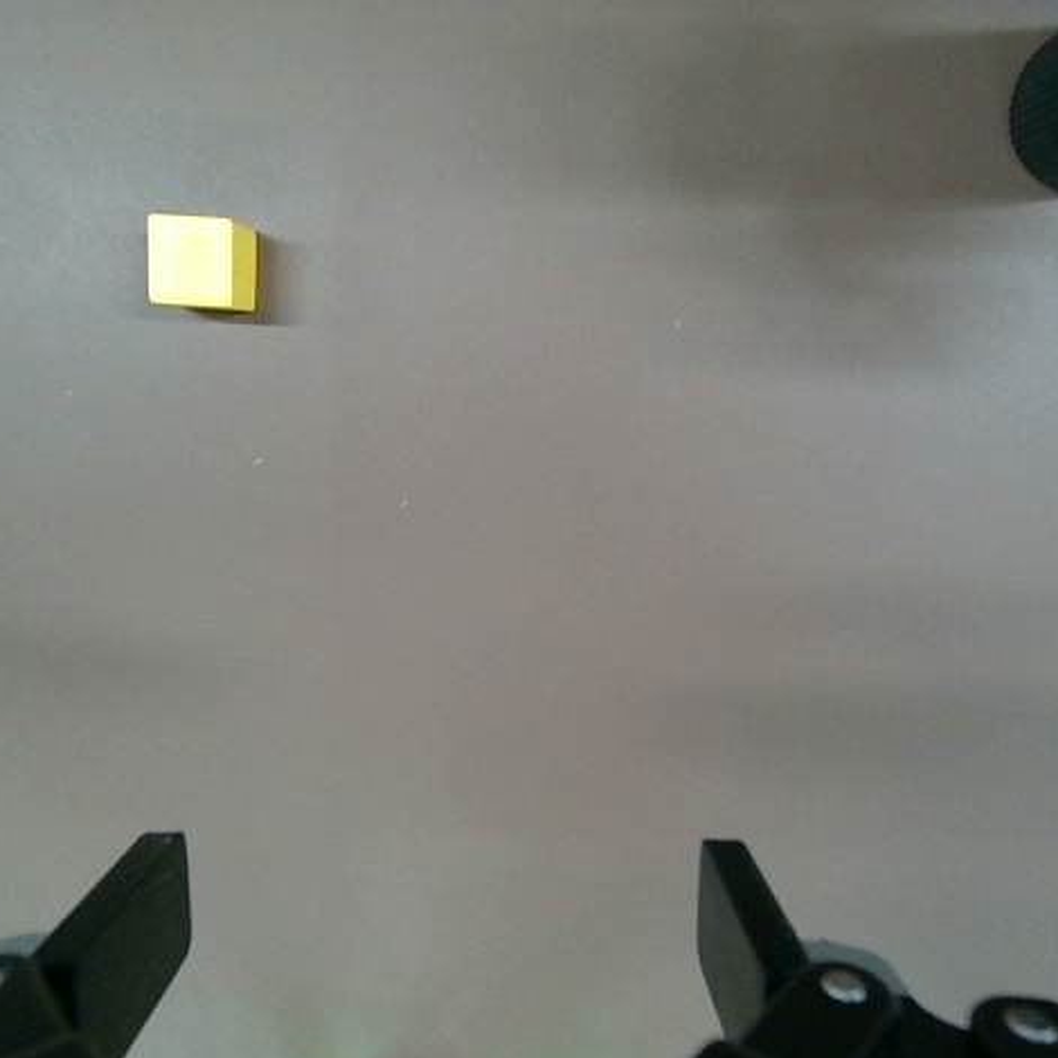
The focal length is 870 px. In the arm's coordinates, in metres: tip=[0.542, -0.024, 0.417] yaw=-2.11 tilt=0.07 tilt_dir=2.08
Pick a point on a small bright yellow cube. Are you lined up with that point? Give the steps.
Small bright yellow cube: at (201, 257)
Spot straight below the gripper: (508, 524)
Error right in the picture: about -0.174 m
Error up in the picture: about 0.165 m
Picture right, in the arm's axes = (cos(yaw), sin(yaw)) = (cos(-2.11), sin(-2.11)) = (-0.513, -0.858)
Picture up, in the arm's axes = (-sin(yaw), cos(yaw)) = (0.858, -0.513)
Move = error right * picture right + error up * picture up = -0.174 * (-0.513, -0.858) + 0.165 * (0.858, -0.513) = (0.231, 0.065) m
Target = tip + move = (0.542, -0.024) + (0.231, 0.065) = (0.773, 0.041) m
Length of the move = sqrt(0.231^2 + 0.065^2) = 0.240 m
Lined up (within 0.02 m)? 0.240 >= 0.02, so no
